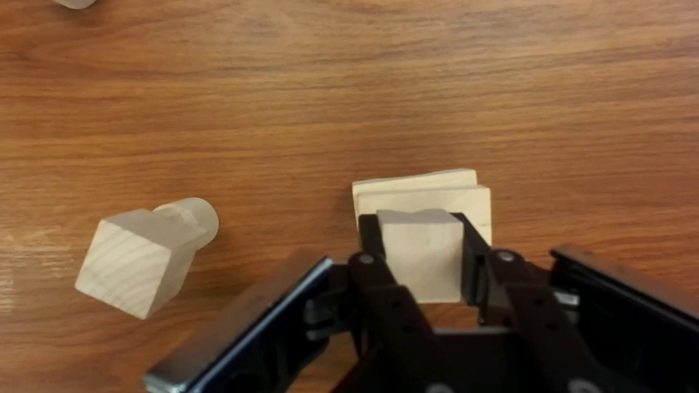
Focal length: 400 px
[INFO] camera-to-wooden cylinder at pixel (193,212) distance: 212 millimetres
